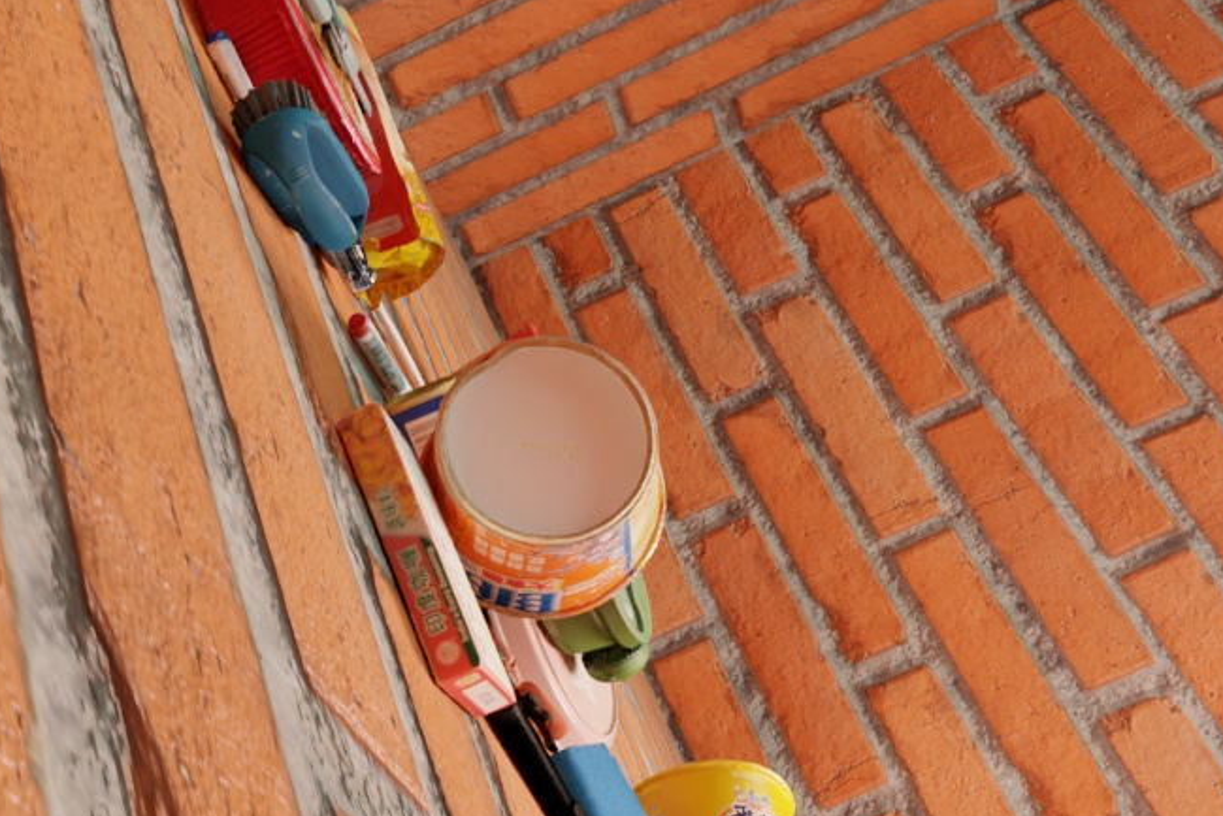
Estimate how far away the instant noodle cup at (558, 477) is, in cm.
97.7
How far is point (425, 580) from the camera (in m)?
0.880
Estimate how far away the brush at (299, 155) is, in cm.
104.0
